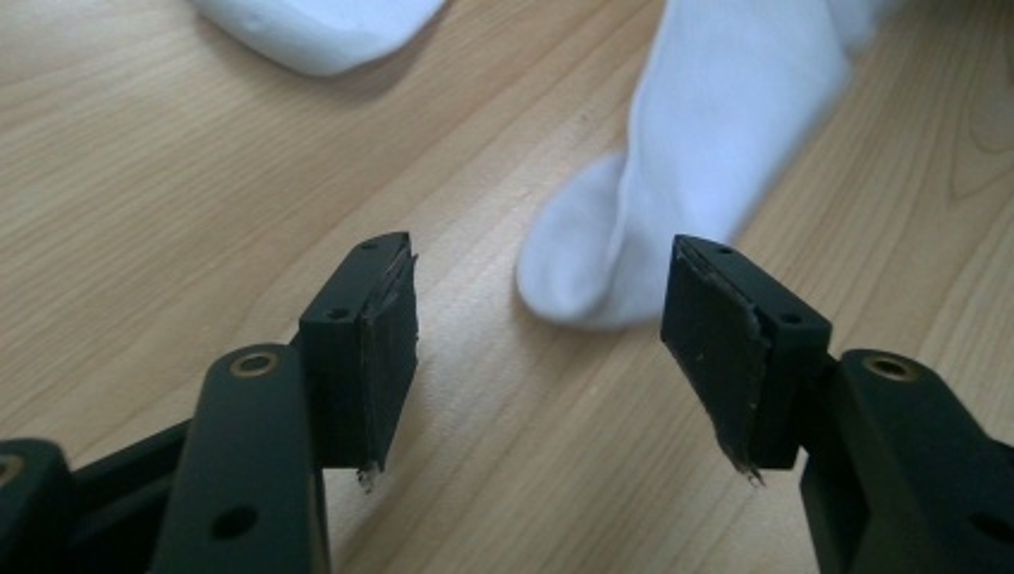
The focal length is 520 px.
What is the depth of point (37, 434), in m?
0.109
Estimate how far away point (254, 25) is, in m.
0.145
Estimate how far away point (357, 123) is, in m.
0.152
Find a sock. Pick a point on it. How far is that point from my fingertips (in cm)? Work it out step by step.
Where the fingertips would meet: pixel (530, 264), depth ≈ 10.8 cm
Sock: pixel (744, 77), depth ≈ 17.1 cm
Ahead = object depth − fingertip depth = 17.1 − 10.8 = 6.3 cm
Right of the fingertips ≈ 7.4 cm
Down from the fingertips ≈ -6.5 cm
Total distance = √(ahead² + right² + down²) = √(6.3² + 7.4² + (-6.5)²) = 11.7 cm
